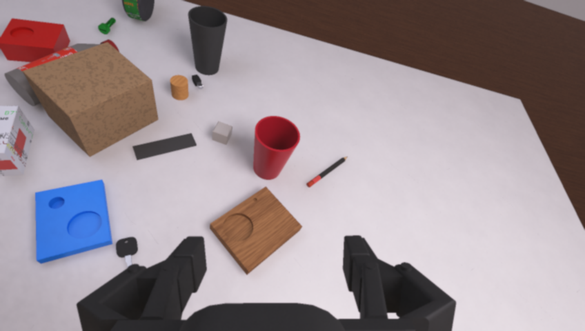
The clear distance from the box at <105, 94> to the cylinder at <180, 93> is 51 mm.
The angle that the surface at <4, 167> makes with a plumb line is 0°.
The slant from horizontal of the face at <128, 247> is 0°.
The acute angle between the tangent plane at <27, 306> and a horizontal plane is 0°.
